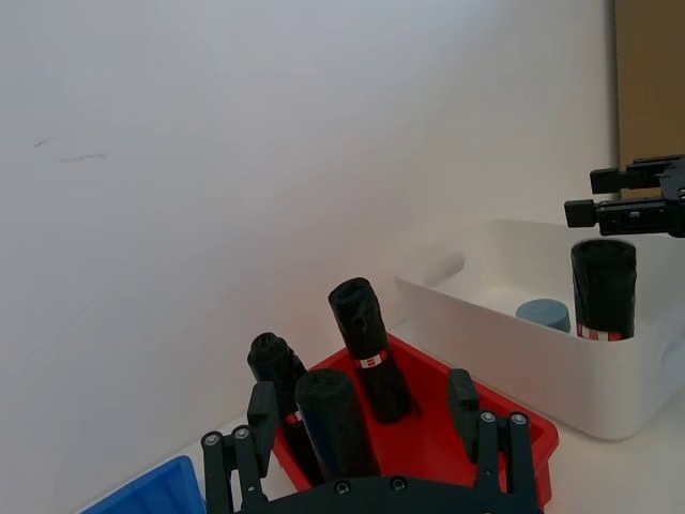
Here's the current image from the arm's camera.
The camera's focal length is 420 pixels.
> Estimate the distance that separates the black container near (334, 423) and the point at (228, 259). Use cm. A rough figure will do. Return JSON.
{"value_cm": 28}
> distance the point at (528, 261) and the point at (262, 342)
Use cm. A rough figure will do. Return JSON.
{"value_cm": 39}
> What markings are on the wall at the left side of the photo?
Small dark scuff marks
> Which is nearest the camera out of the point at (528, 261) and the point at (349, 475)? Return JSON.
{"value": "point at (349, 475)"}
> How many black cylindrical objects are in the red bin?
Three
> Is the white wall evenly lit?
No, it is brighter near the top centre and dimmer elsewhere.
